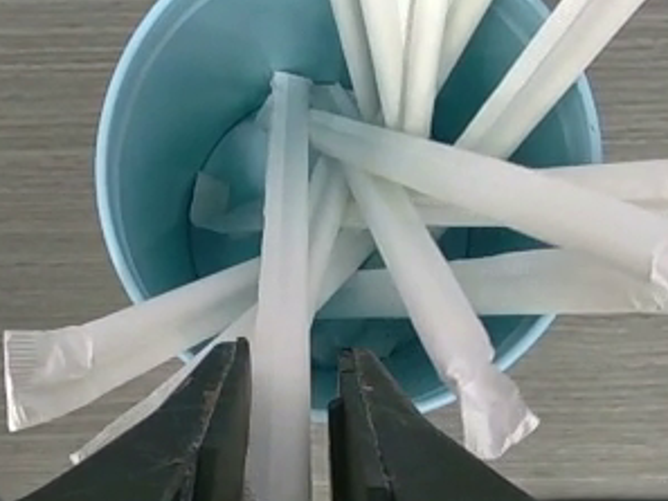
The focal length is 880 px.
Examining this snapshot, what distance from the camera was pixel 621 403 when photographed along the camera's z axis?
1.097 ft

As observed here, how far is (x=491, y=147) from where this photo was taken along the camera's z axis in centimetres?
19.7

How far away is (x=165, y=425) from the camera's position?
103mm

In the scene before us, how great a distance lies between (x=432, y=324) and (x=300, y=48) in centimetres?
10.3

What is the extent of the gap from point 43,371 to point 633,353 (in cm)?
25.5

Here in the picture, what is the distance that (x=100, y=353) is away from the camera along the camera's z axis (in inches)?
5.94

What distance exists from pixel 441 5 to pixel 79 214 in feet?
0.637

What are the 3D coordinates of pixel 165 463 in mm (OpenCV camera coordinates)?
(-18, 22, 91)

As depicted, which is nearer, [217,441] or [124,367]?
[217,441]

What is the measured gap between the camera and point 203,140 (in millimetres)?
289

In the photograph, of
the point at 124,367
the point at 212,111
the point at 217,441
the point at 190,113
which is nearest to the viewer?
the point at 217,441

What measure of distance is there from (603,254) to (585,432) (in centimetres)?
19.3

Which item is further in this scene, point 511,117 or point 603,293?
point 511,117

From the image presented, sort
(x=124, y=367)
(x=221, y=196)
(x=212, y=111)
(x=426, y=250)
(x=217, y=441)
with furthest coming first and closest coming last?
(x=221, y=196)
(x=212, y=111)
(x=426, y=250)
(x=124, y=367)
(x=217, y=441)

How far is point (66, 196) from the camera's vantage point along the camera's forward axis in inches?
13.05

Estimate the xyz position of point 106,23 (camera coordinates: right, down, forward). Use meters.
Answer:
(-0.087, -0.087, 0.336)

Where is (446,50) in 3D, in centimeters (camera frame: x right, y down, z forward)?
(2.5, -4.4, 19.5)

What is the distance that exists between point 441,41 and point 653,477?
217mm

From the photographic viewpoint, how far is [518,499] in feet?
0.268

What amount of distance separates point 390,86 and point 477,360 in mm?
72

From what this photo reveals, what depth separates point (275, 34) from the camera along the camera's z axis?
23.0 centimetres

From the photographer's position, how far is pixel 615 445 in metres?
0.333

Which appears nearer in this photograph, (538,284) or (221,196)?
(538,284)
